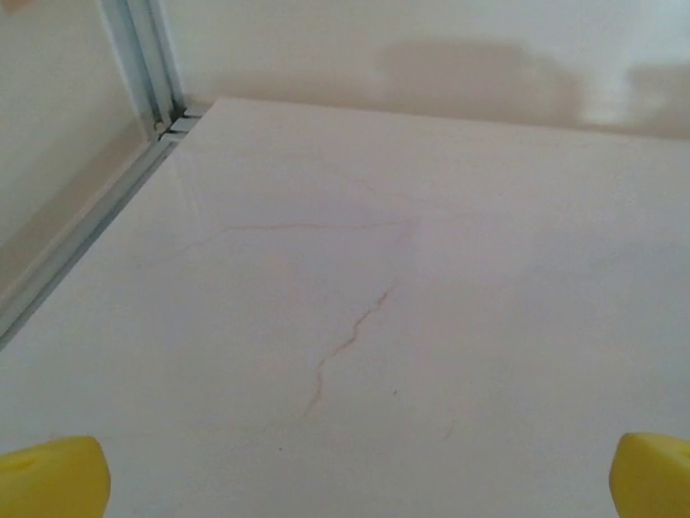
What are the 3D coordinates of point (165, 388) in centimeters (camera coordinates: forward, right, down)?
(26.5, -9.5, 6.8)

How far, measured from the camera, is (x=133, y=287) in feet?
1.044

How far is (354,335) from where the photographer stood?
286 mm

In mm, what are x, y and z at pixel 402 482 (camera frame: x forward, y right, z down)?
(225, 26, 101)

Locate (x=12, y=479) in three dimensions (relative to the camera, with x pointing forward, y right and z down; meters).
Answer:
(0.073, -0.049, 0.032)

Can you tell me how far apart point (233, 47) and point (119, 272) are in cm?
26.0

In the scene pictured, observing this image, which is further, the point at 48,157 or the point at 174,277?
the point at 48,157

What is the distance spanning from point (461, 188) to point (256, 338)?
19.5 cm

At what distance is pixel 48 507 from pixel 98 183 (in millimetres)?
424

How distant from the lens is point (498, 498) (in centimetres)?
21.8

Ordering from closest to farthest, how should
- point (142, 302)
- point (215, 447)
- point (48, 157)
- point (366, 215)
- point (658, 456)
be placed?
1. point (658, 456)
2. point (215, 447)
3. point (142, 302)
4. point (366, 215)
5. point (48, 157)

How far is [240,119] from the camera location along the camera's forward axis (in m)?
0.471

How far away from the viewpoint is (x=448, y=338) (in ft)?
0.929

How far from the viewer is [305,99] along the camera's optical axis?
497mm

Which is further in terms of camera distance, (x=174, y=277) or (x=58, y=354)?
(x=174, y=277)

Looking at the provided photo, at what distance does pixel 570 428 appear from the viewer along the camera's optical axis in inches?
9.49

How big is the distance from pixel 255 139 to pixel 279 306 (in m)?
0.196

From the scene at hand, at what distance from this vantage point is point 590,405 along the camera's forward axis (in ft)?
0.820

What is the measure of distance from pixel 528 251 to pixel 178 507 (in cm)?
25.2

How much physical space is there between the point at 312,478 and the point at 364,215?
19.1 cm

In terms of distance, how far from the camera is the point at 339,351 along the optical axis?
279 mm

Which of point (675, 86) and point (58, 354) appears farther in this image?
point (675, 86)

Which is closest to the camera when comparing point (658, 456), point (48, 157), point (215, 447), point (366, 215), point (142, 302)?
point (658, 456)
